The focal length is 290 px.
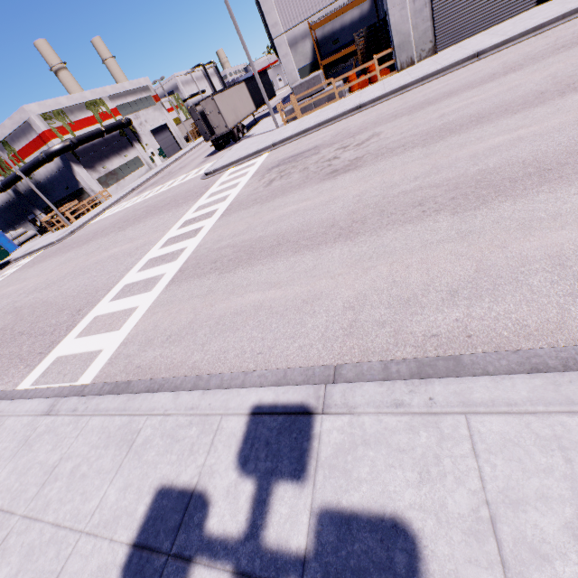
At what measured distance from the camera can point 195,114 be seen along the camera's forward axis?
78.5 ft

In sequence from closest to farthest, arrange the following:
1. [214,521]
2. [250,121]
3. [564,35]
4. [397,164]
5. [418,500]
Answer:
[418,500] < [214,521] < [397,164] < [564,35] < [250,121]

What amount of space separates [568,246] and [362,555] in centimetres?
401

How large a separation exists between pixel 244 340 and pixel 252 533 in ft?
8.70

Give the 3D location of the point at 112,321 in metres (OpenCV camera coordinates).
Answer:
(-4.57, 0.85, 7.48)

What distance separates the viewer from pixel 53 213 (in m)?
29.6

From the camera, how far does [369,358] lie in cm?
346

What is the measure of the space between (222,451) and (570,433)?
295 cm

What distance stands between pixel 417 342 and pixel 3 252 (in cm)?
4458

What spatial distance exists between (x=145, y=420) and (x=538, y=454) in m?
4.15

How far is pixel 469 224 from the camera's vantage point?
4.55m

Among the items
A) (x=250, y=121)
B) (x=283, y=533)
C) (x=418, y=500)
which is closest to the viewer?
(x=418, y=500)

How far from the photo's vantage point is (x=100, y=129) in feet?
118

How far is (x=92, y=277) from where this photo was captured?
11.6 meters

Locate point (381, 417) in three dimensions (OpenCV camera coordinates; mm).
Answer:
(844, 1173, 2635)

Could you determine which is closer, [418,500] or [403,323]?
[418,500]

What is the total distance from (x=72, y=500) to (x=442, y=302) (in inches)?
198

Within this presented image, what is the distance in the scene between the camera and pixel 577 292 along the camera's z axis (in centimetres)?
303

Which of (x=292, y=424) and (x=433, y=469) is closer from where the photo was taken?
(x=433, y=469)

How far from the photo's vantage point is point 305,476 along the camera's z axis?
2.53 meters

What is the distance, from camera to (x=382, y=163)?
7.93 metres

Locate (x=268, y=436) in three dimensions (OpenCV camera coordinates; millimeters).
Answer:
(-208, 1510, 2955)

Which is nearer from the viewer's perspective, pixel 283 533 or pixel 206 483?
pixel 283 533
